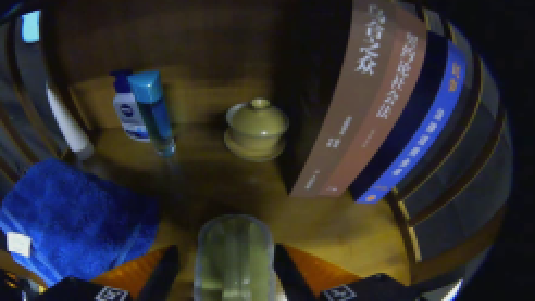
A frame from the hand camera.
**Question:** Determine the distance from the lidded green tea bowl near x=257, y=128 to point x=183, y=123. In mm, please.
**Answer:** 159

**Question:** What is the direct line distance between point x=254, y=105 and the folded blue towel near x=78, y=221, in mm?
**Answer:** 246

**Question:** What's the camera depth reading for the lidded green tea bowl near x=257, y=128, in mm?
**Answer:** 237

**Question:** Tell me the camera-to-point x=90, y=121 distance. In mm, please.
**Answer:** 264

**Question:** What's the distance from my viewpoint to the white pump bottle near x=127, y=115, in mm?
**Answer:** 229

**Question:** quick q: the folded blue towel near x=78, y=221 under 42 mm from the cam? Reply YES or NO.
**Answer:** NO

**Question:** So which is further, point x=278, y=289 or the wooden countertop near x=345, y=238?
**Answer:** wooden countertop near x=345, y=238

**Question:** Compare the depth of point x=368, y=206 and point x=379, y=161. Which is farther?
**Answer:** point x=368, y=206

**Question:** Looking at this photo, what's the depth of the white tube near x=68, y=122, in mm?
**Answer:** 174

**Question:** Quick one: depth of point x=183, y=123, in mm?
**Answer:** 321

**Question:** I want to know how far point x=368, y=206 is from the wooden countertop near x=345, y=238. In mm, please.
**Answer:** 70

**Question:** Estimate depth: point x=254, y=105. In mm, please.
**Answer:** 246

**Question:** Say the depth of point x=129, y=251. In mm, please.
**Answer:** 127

